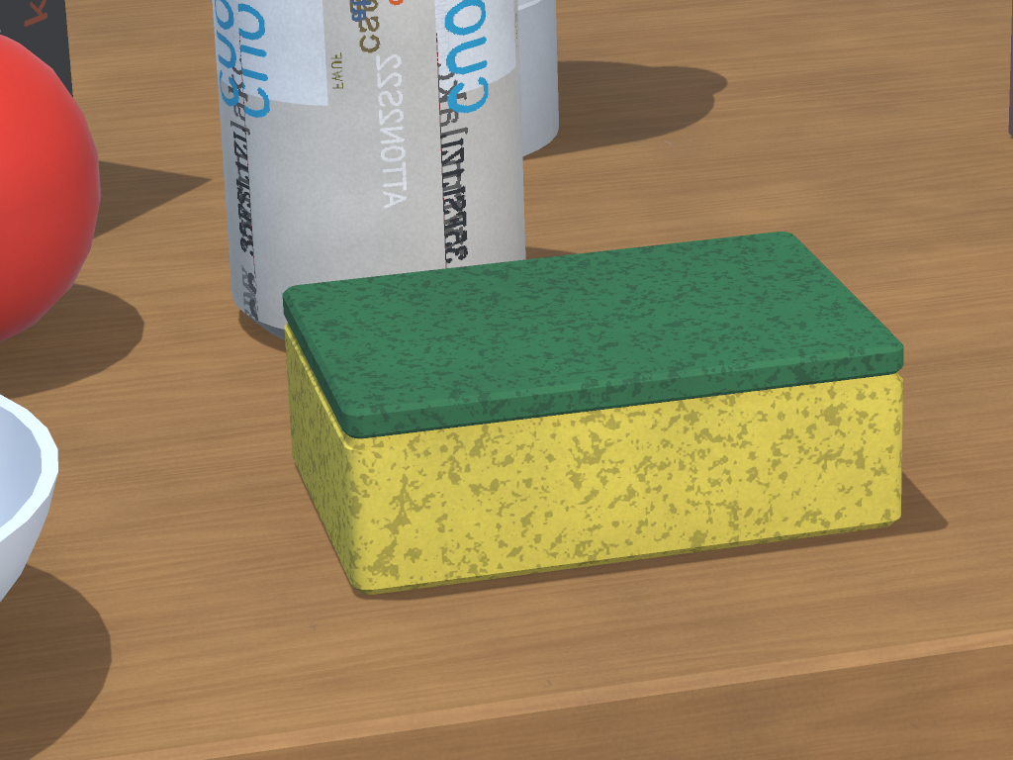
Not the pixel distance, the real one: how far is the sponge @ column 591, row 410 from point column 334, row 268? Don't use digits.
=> twelve centimetres
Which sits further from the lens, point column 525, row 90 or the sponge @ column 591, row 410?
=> point column 525, row 90
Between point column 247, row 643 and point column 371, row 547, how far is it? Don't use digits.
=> three centimetres
